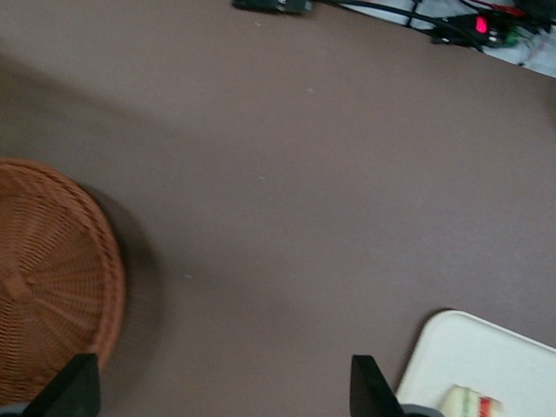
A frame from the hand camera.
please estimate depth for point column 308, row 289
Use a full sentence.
Relative to the camera, point column 308, row 289 sits at a depth of 476 millimetres.
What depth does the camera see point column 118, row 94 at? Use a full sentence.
From the viewpoint of this photo, point column 118, row 94 is 515 millimetres away.
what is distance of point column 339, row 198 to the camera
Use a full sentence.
The distance from the camera to point column 339, row 198 is 483 millimetres.
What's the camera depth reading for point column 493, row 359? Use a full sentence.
Looking through the camera, point column 493, row 359 is about 454 millimetres away.
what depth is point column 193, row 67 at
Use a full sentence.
From the viewpoint of this photo, point column 193, row 67 is 510 millimetres away.
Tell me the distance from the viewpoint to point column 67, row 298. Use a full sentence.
Point column 67, row 298 lies at roughly 480 millimetres from the camera.
